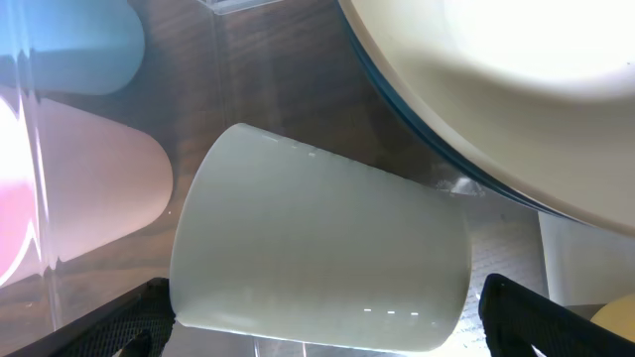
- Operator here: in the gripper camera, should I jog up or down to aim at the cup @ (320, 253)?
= up
